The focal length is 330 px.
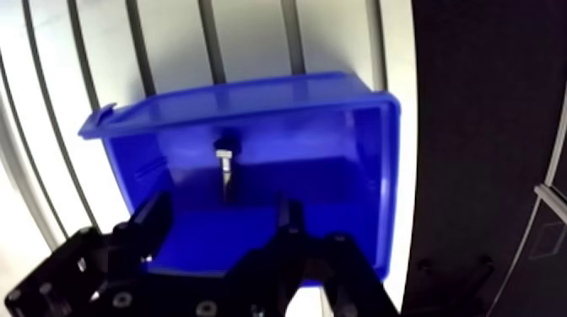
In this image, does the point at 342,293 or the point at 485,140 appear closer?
the point at 342,293

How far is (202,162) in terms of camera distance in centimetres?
22.2

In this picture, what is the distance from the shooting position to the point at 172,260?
19.4 centimetres

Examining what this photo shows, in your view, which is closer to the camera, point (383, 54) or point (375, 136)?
point (375, 136)

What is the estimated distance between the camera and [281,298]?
10.5 centimetres

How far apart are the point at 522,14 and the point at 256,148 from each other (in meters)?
1.261

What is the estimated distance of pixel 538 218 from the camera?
128.3cm

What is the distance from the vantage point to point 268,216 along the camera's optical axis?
223 millimetres

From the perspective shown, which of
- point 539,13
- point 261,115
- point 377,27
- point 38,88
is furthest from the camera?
point 539,13

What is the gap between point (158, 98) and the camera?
193 mm

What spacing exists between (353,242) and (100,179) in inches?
8.33

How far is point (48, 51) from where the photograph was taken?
0.190 metres

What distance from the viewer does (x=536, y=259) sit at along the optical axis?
1.411 m

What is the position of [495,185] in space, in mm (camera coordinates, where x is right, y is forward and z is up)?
(957, 1204, -79)

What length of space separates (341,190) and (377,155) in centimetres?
7.6

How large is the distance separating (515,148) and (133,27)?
4.755ft

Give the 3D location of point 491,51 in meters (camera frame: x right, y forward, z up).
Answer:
(0.774, 0.944, 0.423)

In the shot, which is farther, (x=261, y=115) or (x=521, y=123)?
(x=521, y=123)

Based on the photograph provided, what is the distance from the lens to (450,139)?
111.6 centimetres

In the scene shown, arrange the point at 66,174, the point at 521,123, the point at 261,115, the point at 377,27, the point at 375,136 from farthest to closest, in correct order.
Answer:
1. the point at 521,123
2. the point at 66,174
3. the point at 377,27
4. the point at 375,136
5. the point at 261,115

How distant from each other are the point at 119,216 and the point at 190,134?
108mm

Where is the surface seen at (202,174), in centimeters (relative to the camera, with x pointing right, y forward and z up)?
(-5.5, 22.6, -0.5)

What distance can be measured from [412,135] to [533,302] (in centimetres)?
239.2
